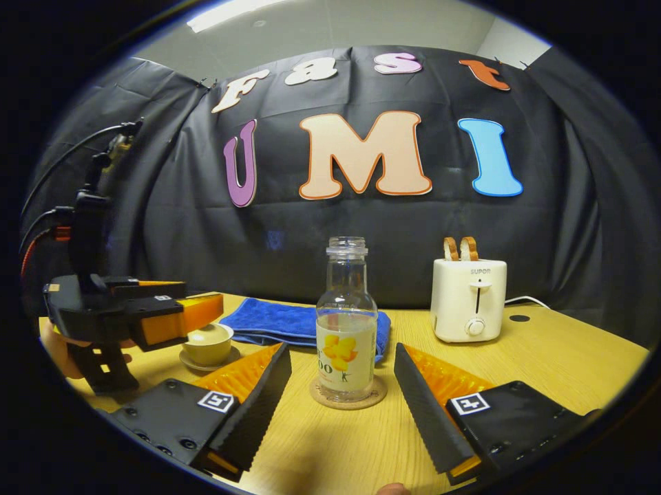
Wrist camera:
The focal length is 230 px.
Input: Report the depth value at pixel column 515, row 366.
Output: Approximately 0.186 m
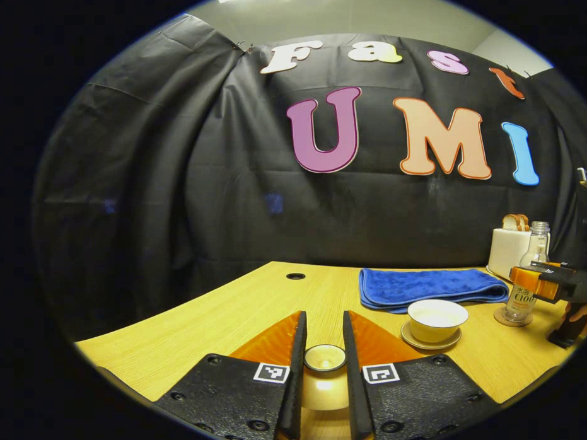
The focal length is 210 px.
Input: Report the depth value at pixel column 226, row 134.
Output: Approximately 0.667 m
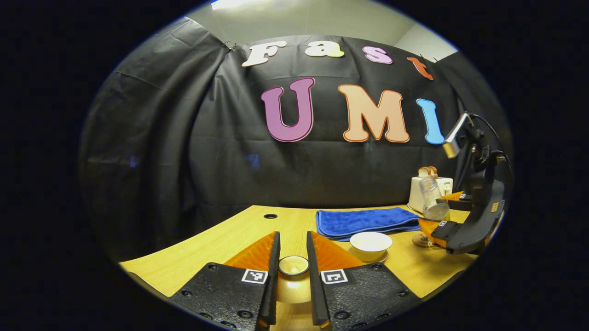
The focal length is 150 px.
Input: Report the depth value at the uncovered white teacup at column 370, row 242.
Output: Approximately 0.226 m
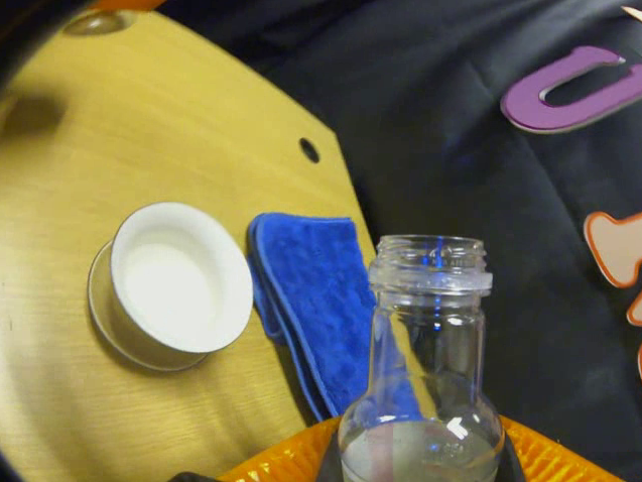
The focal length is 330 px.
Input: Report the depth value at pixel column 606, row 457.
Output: Approximately 0.235 m
